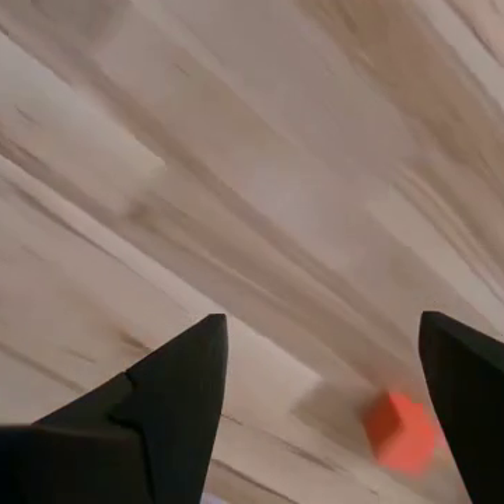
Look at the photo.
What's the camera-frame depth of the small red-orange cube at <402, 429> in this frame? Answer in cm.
25.0
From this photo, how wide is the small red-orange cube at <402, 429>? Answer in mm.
43
